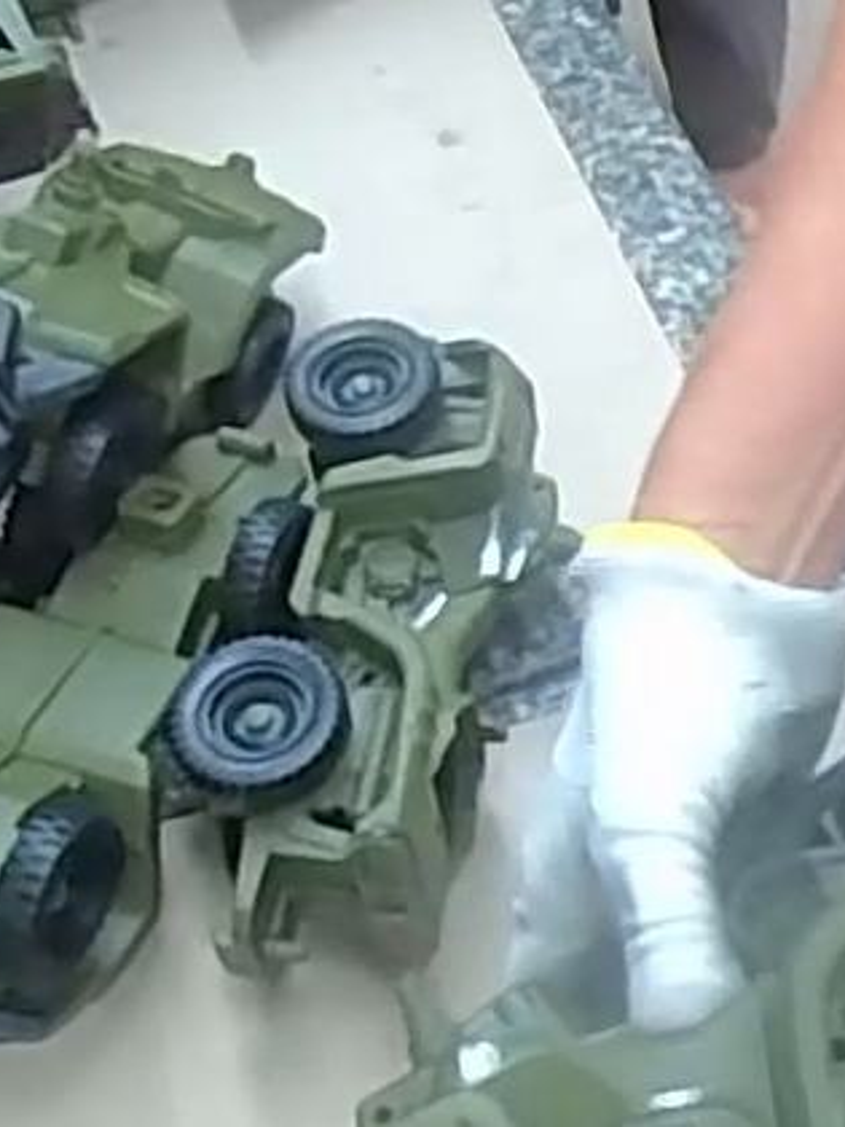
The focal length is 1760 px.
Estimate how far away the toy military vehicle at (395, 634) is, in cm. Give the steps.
Edge pixels: (383, 317), (266, 976)
Actual span: about 19.1 cm
Span in the image = sqrt((383 - 266)^2 + (976 - 317)^2) = 669 px
Depth = focal length * actual span / span in the image = 1760 * 19.1 / 669 = 50.2 cm
